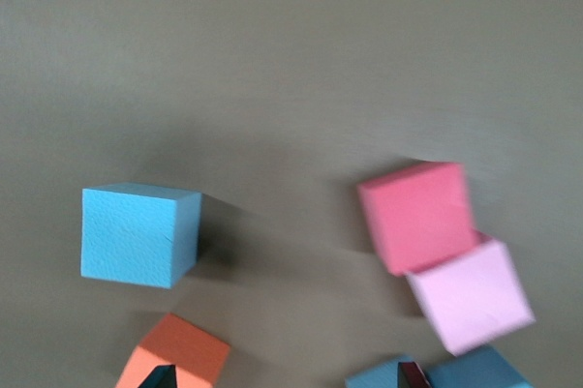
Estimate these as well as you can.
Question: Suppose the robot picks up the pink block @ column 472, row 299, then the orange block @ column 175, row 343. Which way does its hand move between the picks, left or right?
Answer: left

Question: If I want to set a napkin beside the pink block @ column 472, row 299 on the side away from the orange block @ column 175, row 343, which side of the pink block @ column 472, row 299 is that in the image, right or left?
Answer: right

